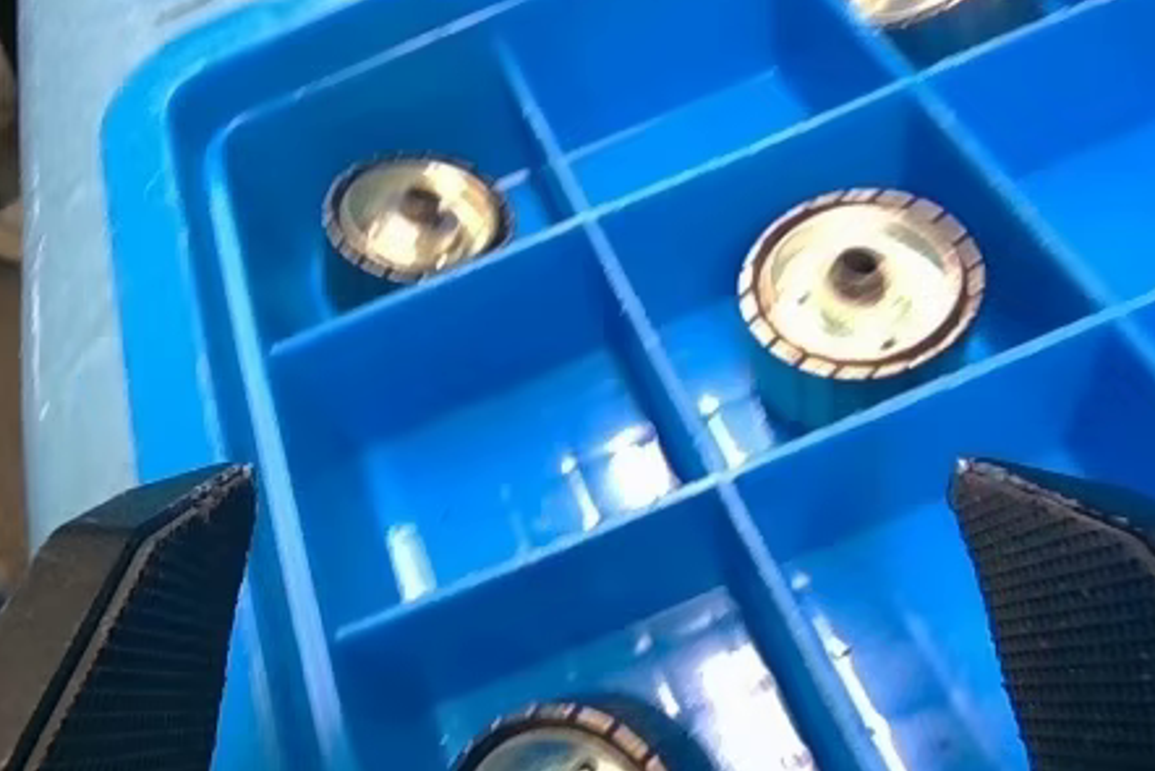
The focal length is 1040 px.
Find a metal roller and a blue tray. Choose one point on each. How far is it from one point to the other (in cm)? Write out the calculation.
Metal roller: pixel (861, 288), depth ≈ 15.7 cm
Blue tray: pixel (536, 484), depth ≈ 17.9 cm
Difference in the image plane ≈ 5.8 cm
Depth difference = 17.9 - 15.7 = 2.2 cm
Straight-line distance = √(difference in the image plane² + depth difference²) = √(5.8² + 2.2²) = 6.2 cm
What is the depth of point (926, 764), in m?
0.143
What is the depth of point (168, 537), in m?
0.080
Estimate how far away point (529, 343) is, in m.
0.180
